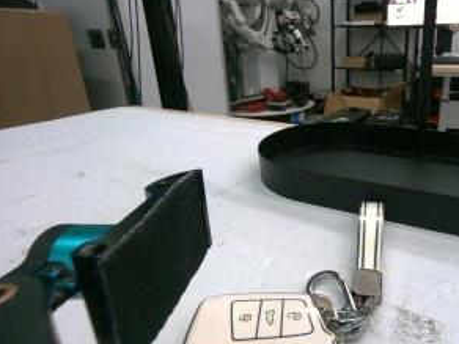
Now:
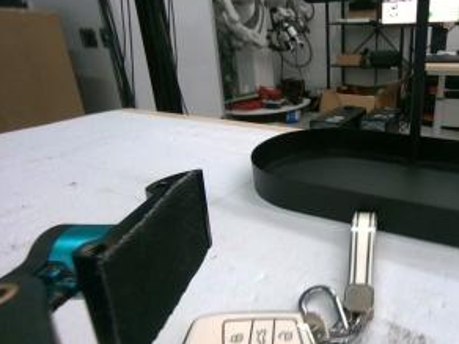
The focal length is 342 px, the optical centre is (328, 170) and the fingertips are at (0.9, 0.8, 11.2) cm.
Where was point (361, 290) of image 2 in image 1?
[370, 274]
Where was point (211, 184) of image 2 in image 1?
[218, 176]
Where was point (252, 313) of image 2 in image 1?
[260, 294]
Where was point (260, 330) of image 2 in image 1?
[268, 310]
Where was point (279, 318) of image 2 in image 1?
[287, 299]
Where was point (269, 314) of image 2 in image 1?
[278, 296]
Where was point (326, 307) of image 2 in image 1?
[334, 291]
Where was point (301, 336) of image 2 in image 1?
[309, 317]
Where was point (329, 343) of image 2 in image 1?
[338, 322]
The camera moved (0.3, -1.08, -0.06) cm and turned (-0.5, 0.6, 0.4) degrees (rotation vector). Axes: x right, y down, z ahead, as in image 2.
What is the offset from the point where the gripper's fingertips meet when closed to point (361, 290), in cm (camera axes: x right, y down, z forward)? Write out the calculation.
Same point in image 1: (370, 274)
Lens distortion: small
With the camera's turn undone = (370, 274) rotated by (0.5, -0.6, -0.4) degrees = (367, 270)
Parallax in y = 270 − 290 = -20 px
Pixels from centre = 270 − 170 = 100 px
Depth = (focal length × move down − pixels from centre × move ahead) / parallax = (342 × (-1.08) − 100 × (-0.06)) / (-20) = (-369.36 − (-6)) / (-20) = -363.36 / (-20) = 18.2 cm
Right of the camera = (x − centre x) × depth / focal length = (361 − 328) × 18.2 / 342 = 1.8 cm
Down from the camera = (y − centre y) × depth / focal length = (290 − 170) × 18.2 / 342 = 6.4 cm
From the fingertips = (right, down, depth) − fingertips = (1.8, 6.4, 18.2) − (0.9, 0.8, 11.2) = (0.9, 5.6, 7.0) cm
Would the fingertips close on that exact spot? no
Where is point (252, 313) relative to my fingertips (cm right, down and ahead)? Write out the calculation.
Same point in image 1: (260, 294)
Lens distortion: small
With the camera's turn undone = (260, 294) rotated by (0.5, -0.6, -0.4) degrees = (257, 291)
Parallax in y = 291 − 313 = -22 px
Pixels from centre = 291 − 170 = 121 px
Depth = (focal length × move down − pixels from centre × move ahead) / parallax = (342 × (-1.08) − 121 × (-0.06)) / (-22) = (-369.36 − (-7.26)) / (-22) = -362.1 / (-22) = 16.5 cm
Right of the camera = (x − centre x) × depth / focal length = (252 − 328) × 16.5 / 342 = -3.7 cm
Down from the camera = (y − centre y) × depth / focal length = (313 − 170) × 16.5 / 342 = 6.9 cm
From the fingertips = (right, down, depth) − fingertips = (-3.7, 6.9, 16.5) − (0.9, 0.8, 11.2) = (-4.6, 6.1, 5.3) cm
Would the fingertips close on that exact spot? no
